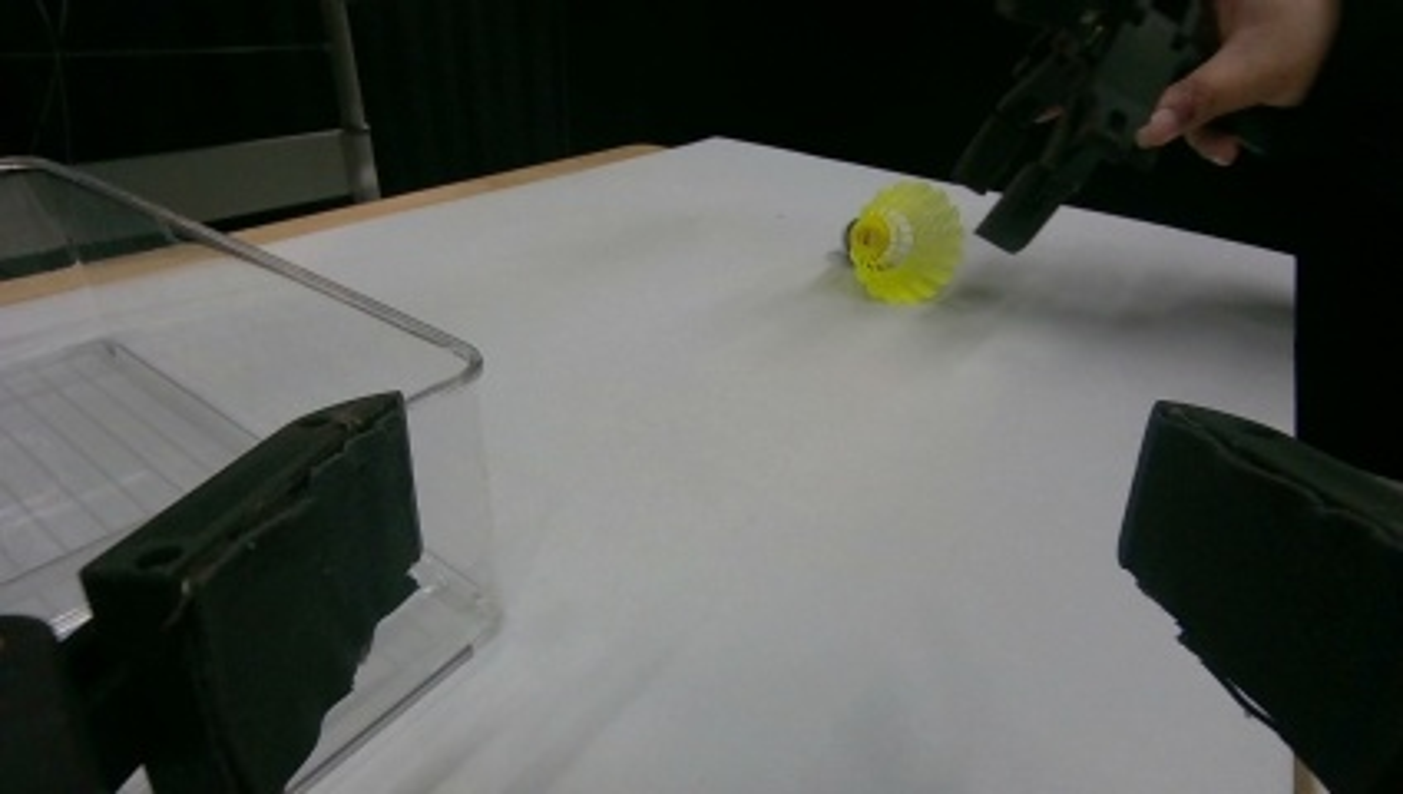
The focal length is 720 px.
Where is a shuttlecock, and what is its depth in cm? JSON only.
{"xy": [905, 243], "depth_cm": 40.2}
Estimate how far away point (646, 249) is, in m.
0.445
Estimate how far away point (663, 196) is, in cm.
54.4
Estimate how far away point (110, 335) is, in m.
0.302
